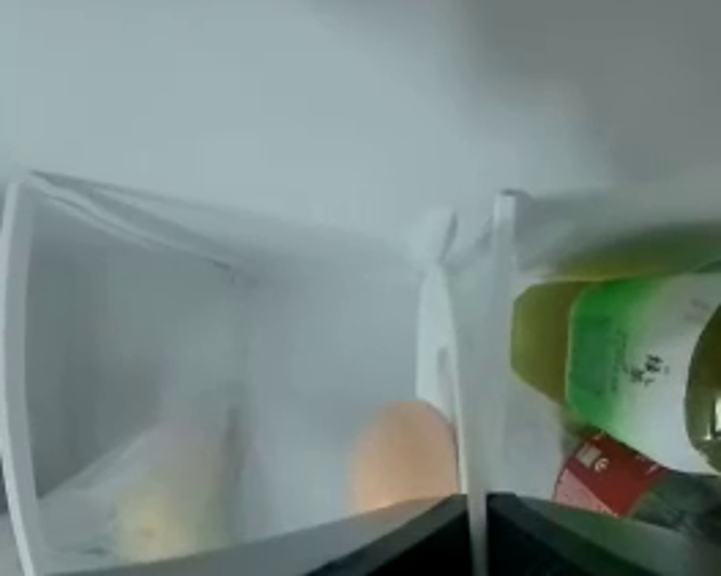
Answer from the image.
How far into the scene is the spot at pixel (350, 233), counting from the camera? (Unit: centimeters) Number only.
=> 23.5
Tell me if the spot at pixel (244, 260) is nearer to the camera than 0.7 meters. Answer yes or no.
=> yes
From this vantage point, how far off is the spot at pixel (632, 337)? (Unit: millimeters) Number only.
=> 150
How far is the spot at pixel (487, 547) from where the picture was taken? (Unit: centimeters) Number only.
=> 9.2
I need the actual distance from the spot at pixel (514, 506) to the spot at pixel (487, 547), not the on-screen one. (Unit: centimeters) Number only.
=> 1.5
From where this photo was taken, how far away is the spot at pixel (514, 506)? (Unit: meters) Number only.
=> 0.089
